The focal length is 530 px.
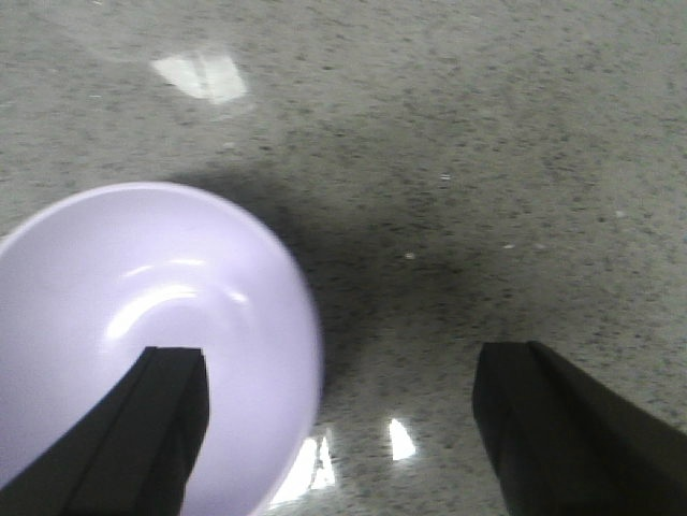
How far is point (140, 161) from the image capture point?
254 millimetres

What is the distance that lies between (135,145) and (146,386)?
0.188 meters

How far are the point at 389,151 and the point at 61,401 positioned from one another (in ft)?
0.568

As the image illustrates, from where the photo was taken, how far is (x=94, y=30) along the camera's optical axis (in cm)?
26.5

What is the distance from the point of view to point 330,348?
239mm

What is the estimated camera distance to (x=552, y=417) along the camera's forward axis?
89 mm

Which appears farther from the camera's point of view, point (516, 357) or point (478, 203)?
point (478, 203)

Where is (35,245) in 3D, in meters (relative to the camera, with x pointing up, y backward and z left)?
(-0.002, -0.197, 0.113)

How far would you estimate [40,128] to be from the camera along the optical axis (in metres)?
0.258

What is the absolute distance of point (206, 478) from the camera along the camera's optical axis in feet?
0.657

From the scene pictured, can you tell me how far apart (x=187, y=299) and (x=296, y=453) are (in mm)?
83

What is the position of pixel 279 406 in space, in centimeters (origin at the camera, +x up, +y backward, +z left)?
(-6.0, -19.4, 2.3)

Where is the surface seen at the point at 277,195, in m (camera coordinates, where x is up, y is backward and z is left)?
(0.021, -0.250, 0.031)

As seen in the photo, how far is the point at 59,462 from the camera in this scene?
2.91 inches

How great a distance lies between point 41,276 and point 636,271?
0.812 feet

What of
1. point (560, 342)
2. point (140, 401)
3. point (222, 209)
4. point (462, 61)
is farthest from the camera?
point (462, 61)

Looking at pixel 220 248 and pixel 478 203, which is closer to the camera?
pixel 220 248

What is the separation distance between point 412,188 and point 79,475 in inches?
7.78

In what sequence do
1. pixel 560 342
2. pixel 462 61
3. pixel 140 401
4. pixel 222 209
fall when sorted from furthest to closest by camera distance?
pixel 462 61 > pixel 560 342 > pixel 222 209 > pixel 140 401

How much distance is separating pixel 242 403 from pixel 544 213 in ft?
0.514

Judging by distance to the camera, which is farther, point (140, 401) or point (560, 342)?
point (560, 342)

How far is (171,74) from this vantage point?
0.260 meters

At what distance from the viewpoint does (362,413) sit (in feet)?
0.772
